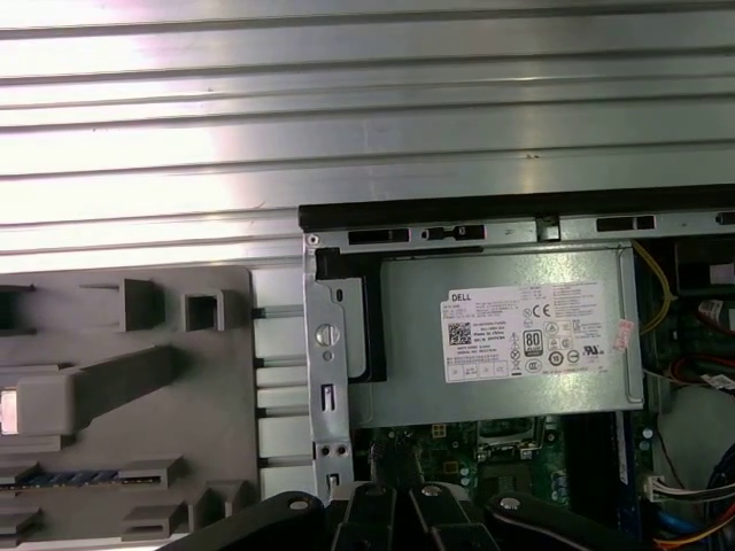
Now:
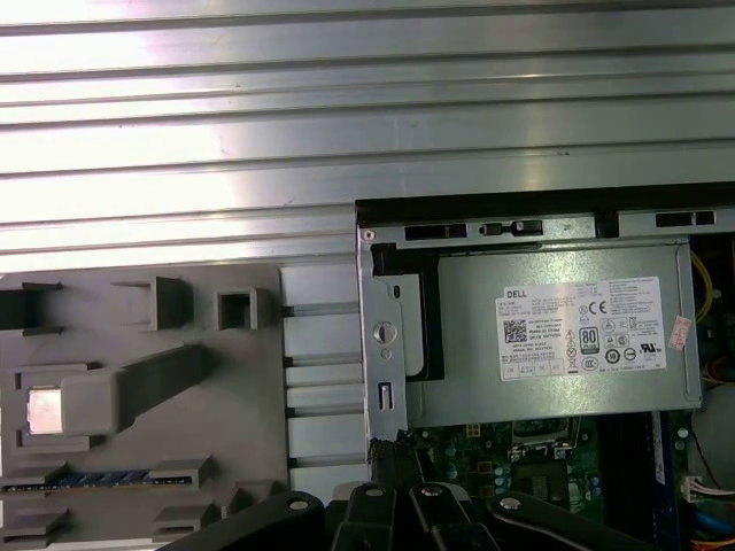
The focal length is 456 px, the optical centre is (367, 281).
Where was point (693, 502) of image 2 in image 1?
[655, 501]
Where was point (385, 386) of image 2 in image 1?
[327, 387]
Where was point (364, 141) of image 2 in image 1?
[334, 145]
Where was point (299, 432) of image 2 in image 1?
[268, 432]
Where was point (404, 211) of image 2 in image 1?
[347, 216]
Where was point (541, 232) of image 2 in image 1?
[483, 236]
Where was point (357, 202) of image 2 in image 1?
[301, 207]
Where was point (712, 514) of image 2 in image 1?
[675, 514]
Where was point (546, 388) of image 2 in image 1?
[490, 389]
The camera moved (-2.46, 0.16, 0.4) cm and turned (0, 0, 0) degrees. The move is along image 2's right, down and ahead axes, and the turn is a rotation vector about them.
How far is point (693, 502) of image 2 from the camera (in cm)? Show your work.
Match in image 1: (655, 501)
Lens distortion: small
Corrected for the turn = (655, 501) rotated by (0, 0, 0) degrees = (655, 501)
Shift in x = 655 − 693 = -38 px
Pixels from centre = 655 − 367 = 288 px
Depth = (focal length × move right − pixels from centre × move ahead) ÷ shift = (456 × (-2.46) − 288 × 0.4) ÷ (-38) = (-1121.76 − 115.2) ÷ (-38) = -1236.96 ÷ (-38) = 32.6 cm
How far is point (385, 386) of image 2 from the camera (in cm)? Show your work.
Match in image 1: (327, 387)
Lens distortion: small
Corrected for the turn = (327, 387) rotated by (0, 0, 0) degrees = (327, 387)
Shift in x = 327 − 385 = -58 px
Pixels from centre = 327 − 367 = -40 px
Depth = (focal length × move right − pixels from centre × move ahead) ÷ shift = (456 × (-2.46) − (-40) × 0.4) ÷ (-58) = (-1121.76 − (-16)) ÷ (-58) = -1105.76 ÷ (-58) = 19.1 cm
